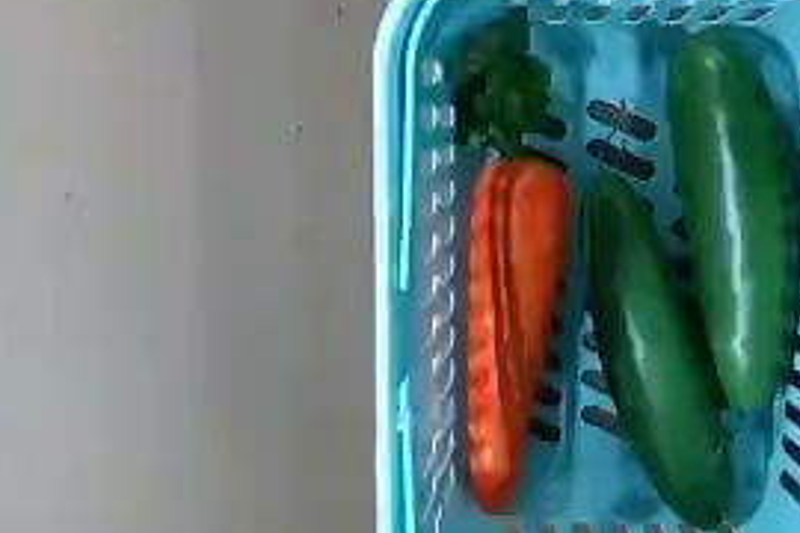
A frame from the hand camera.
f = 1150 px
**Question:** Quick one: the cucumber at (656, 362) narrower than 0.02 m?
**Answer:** nope

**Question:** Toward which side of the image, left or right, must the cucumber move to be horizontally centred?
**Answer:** left

